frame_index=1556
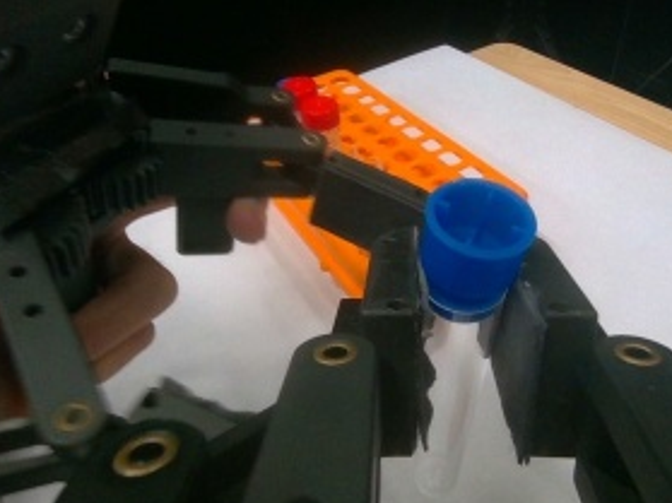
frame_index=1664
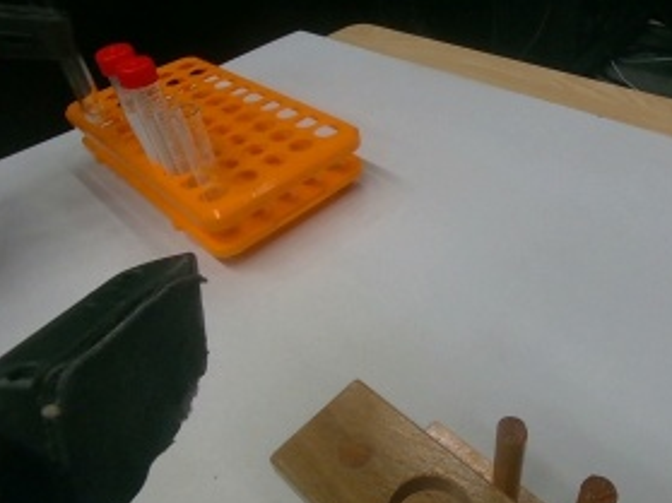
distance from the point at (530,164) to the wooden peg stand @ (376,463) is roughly 0.29 m
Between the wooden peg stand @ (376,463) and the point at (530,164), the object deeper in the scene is the point at (530,164).
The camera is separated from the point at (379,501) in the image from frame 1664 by 0.14 m.
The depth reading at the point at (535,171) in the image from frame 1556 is 0.41 m.
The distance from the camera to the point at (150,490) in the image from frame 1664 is 0.25 m.
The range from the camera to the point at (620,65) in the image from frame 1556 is 1.41 m.
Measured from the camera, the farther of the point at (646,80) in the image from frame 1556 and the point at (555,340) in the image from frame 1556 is the point at (646,80) in the image from frame 1556.
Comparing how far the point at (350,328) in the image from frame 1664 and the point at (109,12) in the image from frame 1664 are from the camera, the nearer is the point at (350,328) in the image from frame 1664.
